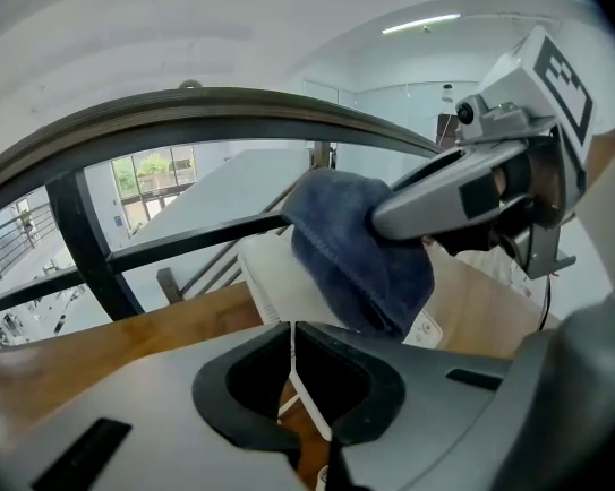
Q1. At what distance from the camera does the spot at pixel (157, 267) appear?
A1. 5.5 ft

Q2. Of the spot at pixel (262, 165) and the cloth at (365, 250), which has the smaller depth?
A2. the cloth at (365, 250)

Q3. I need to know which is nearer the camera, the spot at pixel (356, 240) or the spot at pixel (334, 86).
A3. the spot at pixel (356, 240)

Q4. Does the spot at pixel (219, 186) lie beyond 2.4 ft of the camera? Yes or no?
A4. yes

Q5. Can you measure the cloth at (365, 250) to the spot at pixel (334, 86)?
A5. 16.5 ft

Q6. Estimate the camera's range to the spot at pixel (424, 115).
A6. 8.9 ft

